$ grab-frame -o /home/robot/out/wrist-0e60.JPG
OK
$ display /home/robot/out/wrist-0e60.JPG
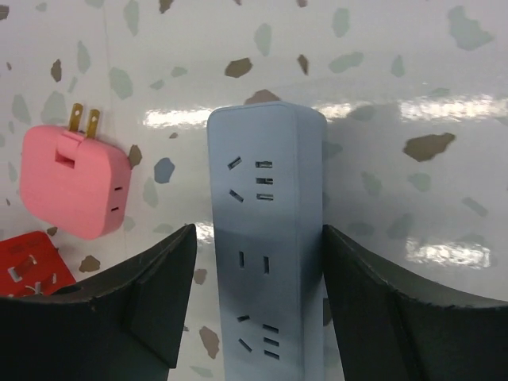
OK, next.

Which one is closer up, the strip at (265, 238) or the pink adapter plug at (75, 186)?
strip
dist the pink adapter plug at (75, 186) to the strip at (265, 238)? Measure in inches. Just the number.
5
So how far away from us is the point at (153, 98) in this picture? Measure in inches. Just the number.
7
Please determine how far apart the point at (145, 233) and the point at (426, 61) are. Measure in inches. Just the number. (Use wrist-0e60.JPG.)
7
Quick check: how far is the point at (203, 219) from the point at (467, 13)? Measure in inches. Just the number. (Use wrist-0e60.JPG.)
6
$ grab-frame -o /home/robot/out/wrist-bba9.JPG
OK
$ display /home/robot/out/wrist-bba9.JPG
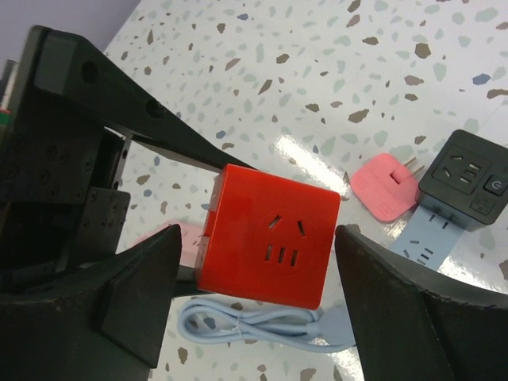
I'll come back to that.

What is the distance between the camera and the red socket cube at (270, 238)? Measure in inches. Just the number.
6
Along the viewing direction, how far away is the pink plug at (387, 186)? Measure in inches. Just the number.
13
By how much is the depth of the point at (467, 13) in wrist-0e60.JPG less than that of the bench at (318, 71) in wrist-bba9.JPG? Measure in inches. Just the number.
11
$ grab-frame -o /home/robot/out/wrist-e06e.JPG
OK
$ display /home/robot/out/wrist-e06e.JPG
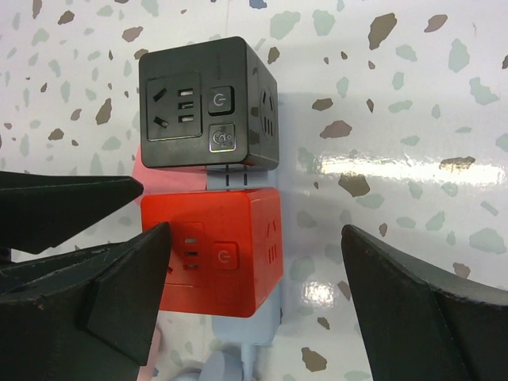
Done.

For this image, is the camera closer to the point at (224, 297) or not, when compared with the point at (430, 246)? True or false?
true
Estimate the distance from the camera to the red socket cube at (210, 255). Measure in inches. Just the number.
6
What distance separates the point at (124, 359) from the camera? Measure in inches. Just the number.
4
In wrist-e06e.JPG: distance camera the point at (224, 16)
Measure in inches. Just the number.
9
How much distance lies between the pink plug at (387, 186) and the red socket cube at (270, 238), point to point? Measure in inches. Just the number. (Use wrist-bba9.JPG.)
9
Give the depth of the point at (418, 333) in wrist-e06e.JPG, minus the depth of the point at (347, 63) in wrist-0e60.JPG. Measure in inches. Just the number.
-2
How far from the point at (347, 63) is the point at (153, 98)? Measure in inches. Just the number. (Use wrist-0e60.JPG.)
4
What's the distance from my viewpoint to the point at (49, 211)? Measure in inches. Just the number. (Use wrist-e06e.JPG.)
6
